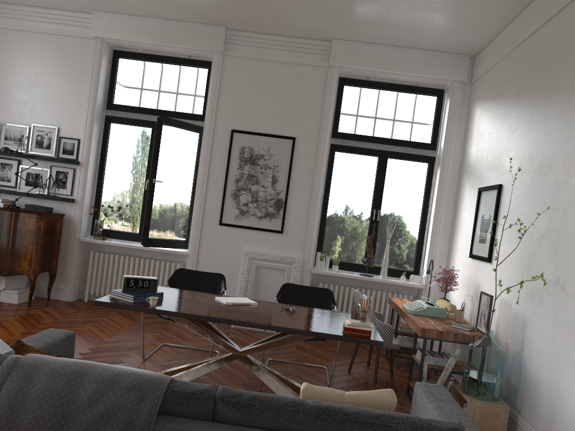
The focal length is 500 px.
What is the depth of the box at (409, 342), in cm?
605.5
